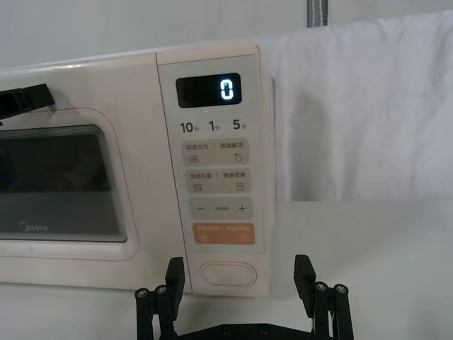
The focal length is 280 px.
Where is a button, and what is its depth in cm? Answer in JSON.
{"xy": [228, 273], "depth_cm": 27.6}
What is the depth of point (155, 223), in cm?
27.0
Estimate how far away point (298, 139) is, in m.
0.560
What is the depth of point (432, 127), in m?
0.503
